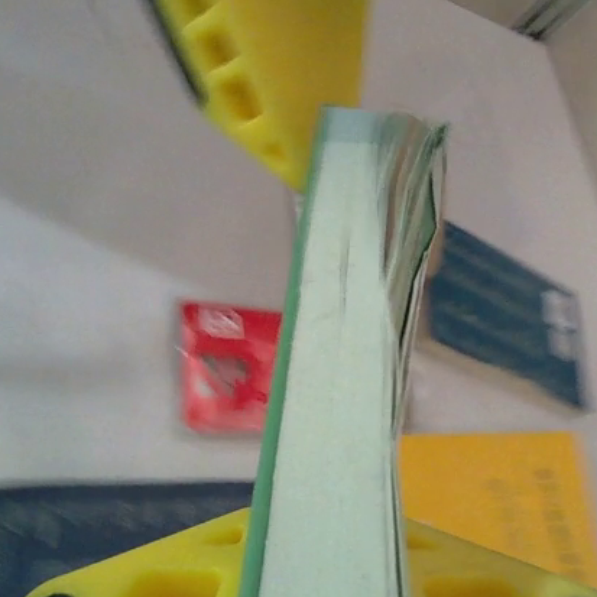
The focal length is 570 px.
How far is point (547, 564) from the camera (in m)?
0.393
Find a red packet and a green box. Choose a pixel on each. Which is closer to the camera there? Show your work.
Red packet: at (232, 364), depth ≈ 33.0 cm
Green box: at (337, 419), depth ≈ 6.1 cm
Comparison: 6.1 < 33.0
Answer: green box
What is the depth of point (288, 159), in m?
0.132
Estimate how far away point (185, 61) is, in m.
0.132
